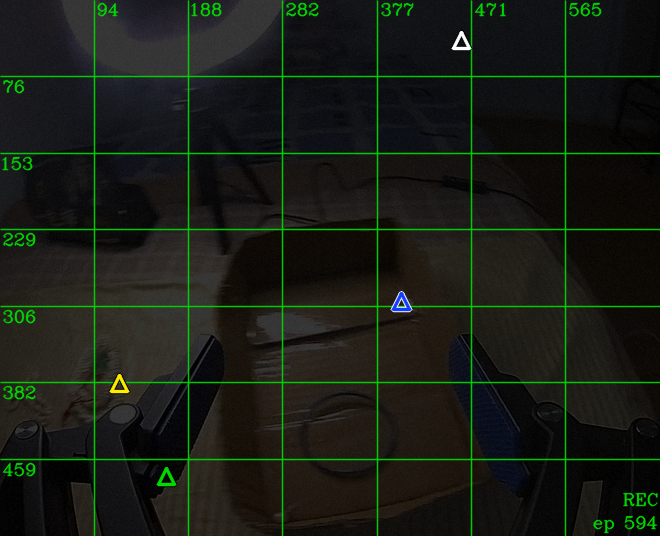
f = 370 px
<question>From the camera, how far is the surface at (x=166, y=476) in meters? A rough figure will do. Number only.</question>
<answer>0.07</answer>
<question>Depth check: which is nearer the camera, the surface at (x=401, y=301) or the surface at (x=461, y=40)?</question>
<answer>surface at (x=401, y=301)</answer>
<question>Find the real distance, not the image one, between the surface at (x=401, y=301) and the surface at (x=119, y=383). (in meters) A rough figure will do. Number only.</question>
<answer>0.29</answer>
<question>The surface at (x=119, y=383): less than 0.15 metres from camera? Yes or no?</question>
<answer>no</answer>
